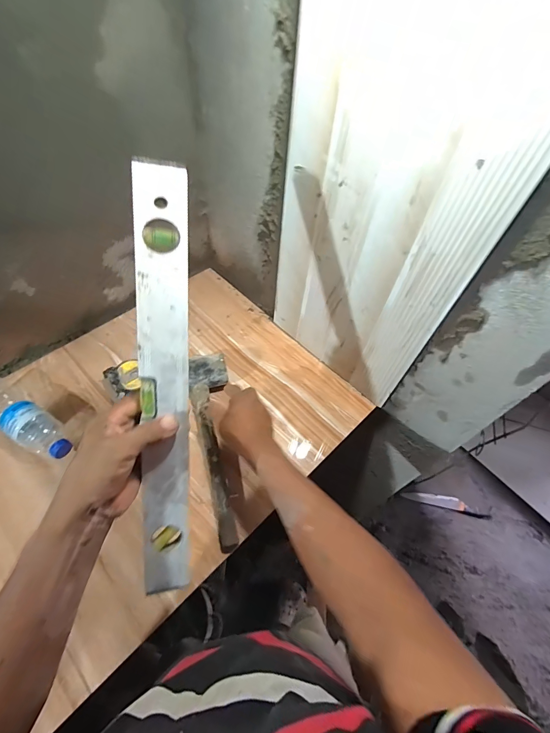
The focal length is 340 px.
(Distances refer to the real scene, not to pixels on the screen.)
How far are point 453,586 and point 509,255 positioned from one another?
4.650ft

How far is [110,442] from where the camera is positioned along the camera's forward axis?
333 millimetres

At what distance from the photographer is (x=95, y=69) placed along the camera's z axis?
518 millimetres

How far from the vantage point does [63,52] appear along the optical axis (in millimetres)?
479

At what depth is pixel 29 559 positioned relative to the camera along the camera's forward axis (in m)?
0.304

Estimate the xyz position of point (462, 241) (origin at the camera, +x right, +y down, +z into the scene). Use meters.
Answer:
(0.215, -0.143, 0.393)

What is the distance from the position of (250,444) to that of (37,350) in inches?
22.08

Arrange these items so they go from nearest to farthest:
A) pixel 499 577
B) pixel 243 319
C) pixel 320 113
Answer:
pixel 320 113 → pixel 243 319 → pixel 499 577

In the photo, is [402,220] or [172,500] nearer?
[172,500]

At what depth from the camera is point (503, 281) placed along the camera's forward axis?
1.310 feet

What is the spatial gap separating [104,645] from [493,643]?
4.592 ft

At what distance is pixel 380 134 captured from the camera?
0.395 m

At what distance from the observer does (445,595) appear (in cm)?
126.4

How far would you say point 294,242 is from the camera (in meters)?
0.602

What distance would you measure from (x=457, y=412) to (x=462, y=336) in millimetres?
149

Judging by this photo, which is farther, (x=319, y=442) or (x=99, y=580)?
(x=319, y=442)

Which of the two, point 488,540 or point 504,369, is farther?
point 488,540

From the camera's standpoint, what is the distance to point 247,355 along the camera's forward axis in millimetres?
764

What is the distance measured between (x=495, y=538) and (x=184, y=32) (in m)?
1.955

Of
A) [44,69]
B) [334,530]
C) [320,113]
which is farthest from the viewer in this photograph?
[44,69]

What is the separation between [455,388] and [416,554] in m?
1.131

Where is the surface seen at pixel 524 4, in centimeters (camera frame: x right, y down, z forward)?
(19.8, -28.6, 27.4)

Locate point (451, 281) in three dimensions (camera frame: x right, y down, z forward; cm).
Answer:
(22.1, -10.6, 43.1)
